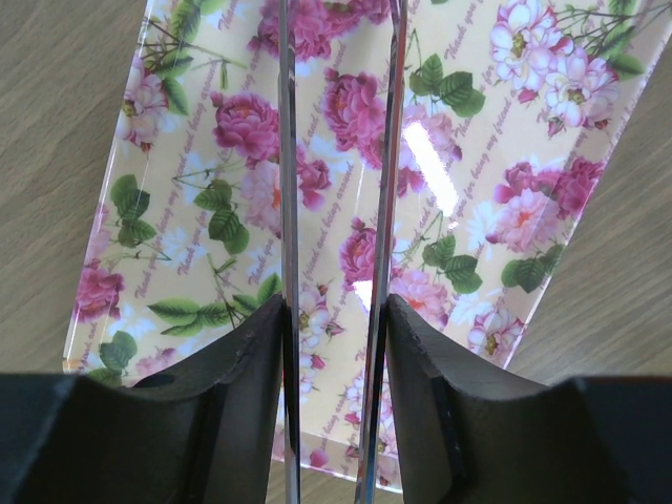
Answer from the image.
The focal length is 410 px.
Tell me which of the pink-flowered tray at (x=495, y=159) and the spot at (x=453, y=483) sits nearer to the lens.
spot at (x=453, y=483)

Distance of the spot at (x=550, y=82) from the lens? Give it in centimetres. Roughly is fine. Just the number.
19

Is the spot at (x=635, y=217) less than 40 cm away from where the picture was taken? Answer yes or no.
yes

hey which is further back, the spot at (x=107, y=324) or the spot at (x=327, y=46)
spot at (x=107, y=324)

